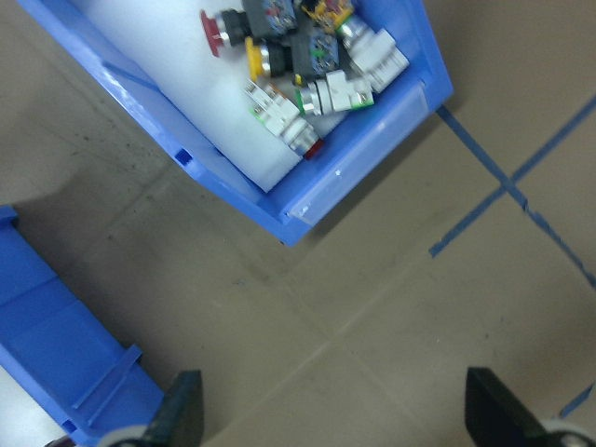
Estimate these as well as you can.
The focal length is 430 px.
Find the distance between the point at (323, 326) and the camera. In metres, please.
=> 0.459 metres.
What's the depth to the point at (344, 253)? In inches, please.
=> 17.6 inches.
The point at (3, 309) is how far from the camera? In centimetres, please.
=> 35.5 centimetres.
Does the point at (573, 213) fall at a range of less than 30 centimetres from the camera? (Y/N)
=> N.
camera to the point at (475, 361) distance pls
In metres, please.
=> 0.466 metres.
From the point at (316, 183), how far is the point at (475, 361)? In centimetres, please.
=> 27.0 centimetres.
